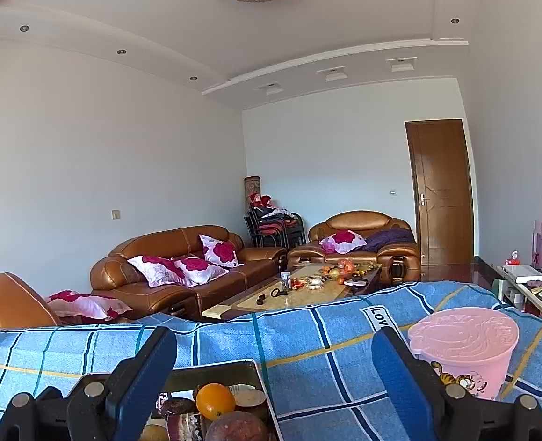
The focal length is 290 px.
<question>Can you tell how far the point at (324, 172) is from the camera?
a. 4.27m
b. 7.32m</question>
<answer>a. 4.27m</answer>
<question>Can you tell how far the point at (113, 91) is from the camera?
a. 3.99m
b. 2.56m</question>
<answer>b. 2.56m</answer>
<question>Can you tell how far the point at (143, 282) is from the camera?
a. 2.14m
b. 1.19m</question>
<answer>a. 2.14m</answer>
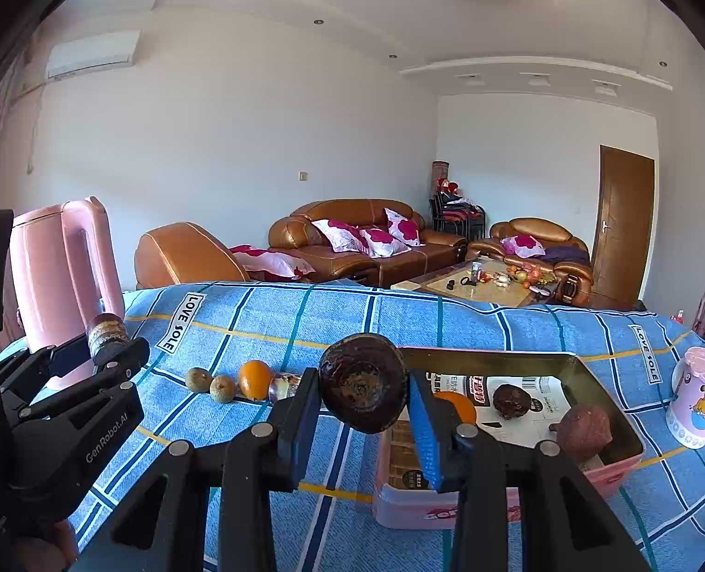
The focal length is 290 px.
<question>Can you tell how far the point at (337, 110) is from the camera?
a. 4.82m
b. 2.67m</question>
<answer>b. 2.67m</answer>
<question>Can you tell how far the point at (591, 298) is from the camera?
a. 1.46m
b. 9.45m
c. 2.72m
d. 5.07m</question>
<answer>c. 2.72m</answer>
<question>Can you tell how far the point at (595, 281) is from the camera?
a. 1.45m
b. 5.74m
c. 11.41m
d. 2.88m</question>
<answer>d. 2.88m</answer>
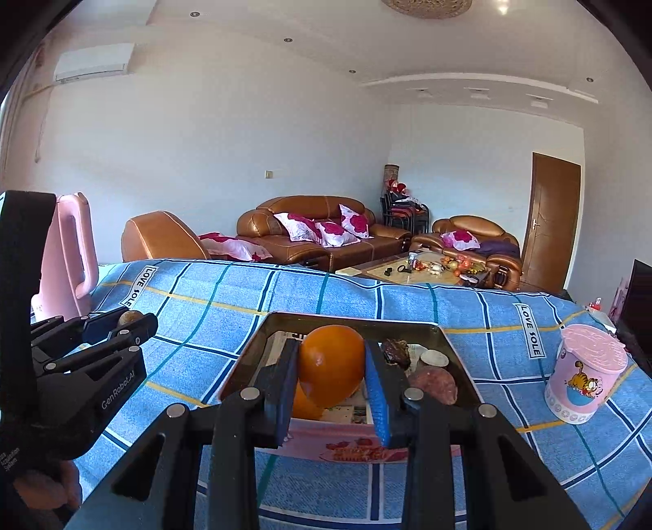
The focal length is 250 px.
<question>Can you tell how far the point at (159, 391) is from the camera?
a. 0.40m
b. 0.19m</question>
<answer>b. 0.19m</answer>
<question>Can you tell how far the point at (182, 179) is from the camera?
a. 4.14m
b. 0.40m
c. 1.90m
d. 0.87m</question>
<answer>c. 1.90m</answer>
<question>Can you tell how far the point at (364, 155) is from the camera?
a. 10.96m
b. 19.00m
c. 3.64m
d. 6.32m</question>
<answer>c. 3.64m</answer>
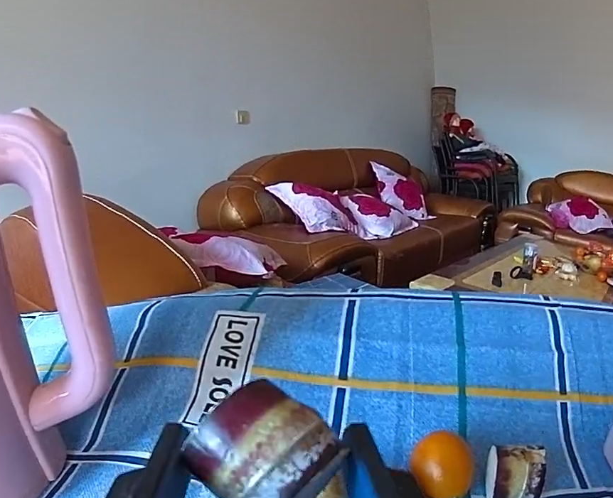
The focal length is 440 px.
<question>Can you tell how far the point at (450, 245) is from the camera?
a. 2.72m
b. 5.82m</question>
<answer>a. 2.72m</answer>
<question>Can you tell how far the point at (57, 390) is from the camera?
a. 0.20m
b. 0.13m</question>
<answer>a. 0.20m</answer>
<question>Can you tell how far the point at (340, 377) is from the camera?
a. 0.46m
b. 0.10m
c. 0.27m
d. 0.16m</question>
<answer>c. 0.27m</answer>
